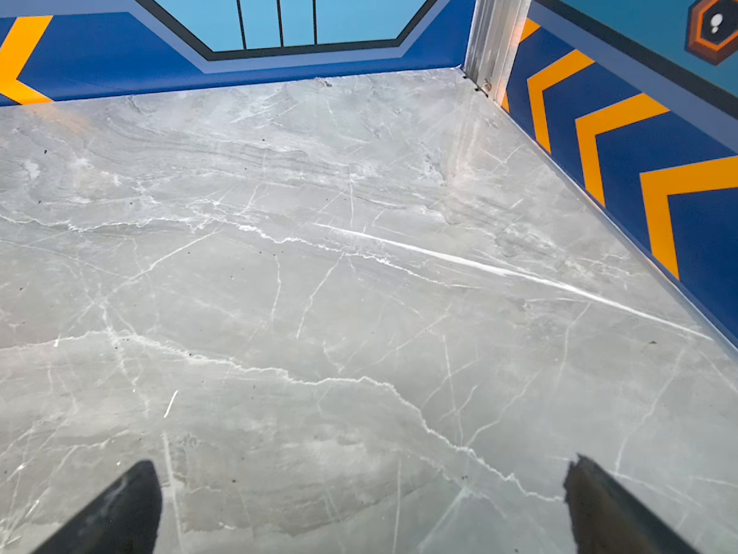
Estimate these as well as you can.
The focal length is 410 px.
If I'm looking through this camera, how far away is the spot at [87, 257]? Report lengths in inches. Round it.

9 in

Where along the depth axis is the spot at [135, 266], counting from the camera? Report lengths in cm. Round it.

23 cm

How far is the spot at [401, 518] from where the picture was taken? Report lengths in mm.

165 mm

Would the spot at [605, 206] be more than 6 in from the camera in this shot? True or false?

True

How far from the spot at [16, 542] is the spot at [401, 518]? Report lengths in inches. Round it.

6 in

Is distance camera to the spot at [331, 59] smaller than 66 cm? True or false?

True

